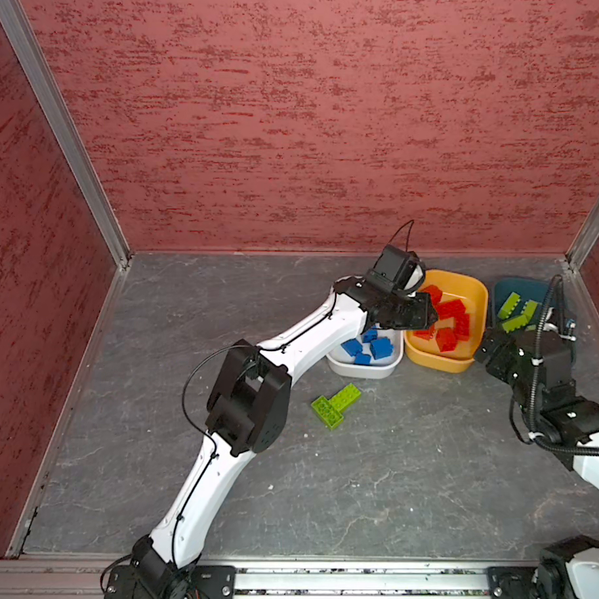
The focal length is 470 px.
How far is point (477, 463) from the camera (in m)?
0.897
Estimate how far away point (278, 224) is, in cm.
118.8
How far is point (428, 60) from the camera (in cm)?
88.0
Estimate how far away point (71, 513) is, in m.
0.833
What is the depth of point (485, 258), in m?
1.235
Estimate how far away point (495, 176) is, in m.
1.083
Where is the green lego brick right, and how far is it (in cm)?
(529, 313), 108.8 cm
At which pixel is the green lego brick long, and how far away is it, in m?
(345, 398), 0.963 m
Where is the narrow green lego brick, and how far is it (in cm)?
(327, 411), 94.2 cm
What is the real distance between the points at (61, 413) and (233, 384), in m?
0.608
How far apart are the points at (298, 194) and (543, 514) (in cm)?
82.4
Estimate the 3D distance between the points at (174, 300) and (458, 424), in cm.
70.5
